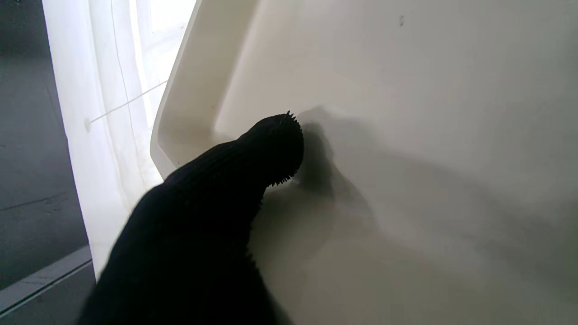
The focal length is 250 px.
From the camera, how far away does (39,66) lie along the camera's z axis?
2091 millimetres

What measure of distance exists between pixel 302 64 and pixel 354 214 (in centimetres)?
7.9

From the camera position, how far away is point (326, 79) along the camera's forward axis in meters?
0.116

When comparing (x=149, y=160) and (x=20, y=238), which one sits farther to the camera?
(x=20, y=238)

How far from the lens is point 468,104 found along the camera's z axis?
80 millimetres

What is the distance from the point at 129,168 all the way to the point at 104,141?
11.0 centimetres

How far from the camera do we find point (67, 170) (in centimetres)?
231.8

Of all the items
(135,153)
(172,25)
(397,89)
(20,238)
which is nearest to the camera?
(397,89)

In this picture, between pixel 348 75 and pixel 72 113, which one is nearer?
pixel 348 75

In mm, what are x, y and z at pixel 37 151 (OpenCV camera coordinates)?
(-2100, -120, 2079)

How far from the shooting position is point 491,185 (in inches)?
2.97

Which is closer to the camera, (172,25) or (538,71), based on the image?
(538,71)

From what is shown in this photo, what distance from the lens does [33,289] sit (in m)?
1.621

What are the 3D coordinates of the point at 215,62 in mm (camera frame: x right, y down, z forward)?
(-45, -68, 164)

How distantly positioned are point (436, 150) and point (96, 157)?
2.369ft

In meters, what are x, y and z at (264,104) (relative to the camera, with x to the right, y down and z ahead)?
(-0.010, -0.036, 0.145)

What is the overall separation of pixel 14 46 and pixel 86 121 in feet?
7.459

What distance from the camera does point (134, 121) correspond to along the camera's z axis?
20.50 inches

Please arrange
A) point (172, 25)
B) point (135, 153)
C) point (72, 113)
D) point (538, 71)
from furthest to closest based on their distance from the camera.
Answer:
1. point (72, 113)
2. point (135, 153)
3. point (172, 25)
4. point (538, 71)

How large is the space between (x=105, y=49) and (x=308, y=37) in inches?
24.60

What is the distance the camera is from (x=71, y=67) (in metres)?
0.622

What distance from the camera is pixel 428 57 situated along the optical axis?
8.8 cm

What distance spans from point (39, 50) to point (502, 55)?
3.113 metres
